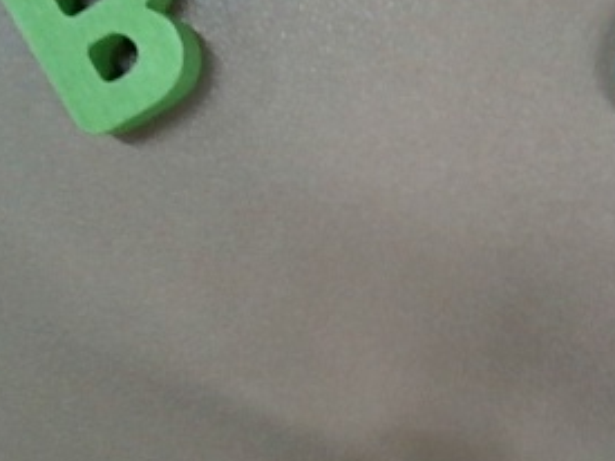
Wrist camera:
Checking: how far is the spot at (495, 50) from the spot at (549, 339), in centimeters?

4.9 centimeters

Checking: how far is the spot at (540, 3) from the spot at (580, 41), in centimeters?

0.9 centimeters

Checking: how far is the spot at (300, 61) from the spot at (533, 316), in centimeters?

5.7 centimeters

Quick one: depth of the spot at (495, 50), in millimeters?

139 millimeters

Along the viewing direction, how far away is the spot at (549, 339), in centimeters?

14.3 centimeters

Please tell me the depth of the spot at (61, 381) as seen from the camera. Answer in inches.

6.3 inches

